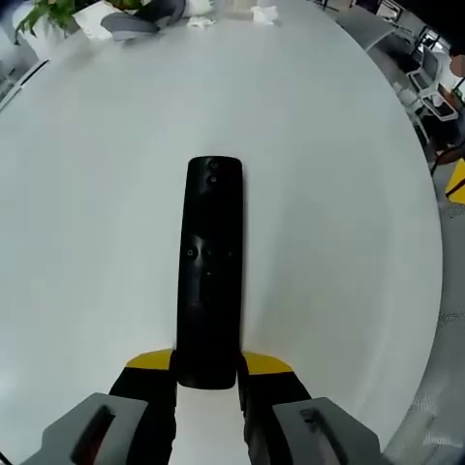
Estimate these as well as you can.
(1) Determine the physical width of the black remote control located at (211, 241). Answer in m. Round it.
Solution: 0.04 m
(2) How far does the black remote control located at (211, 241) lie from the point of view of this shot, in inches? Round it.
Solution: 5 in
